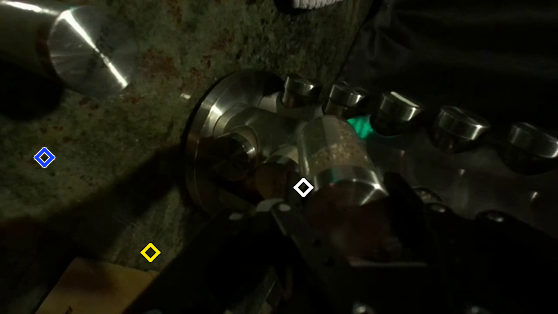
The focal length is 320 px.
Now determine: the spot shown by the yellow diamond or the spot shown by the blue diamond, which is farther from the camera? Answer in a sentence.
The spot shown by the yellow diamond is the farther one.
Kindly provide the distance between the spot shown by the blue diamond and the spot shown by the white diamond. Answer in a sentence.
It's about 20.3 cm.
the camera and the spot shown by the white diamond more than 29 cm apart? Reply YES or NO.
NO
